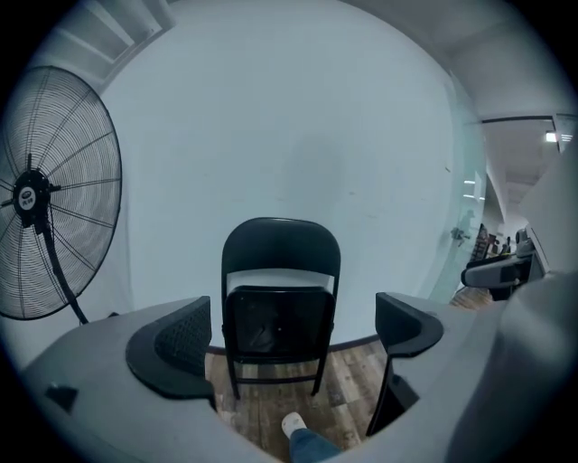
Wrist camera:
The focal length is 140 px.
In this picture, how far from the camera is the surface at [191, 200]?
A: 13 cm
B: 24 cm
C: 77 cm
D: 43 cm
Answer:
D
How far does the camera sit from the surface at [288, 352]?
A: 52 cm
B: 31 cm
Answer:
A
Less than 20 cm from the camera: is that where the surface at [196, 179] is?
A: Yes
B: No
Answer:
B
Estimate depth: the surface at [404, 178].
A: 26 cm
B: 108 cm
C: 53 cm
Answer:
C
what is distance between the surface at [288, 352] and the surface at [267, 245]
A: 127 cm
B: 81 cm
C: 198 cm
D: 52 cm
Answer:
D
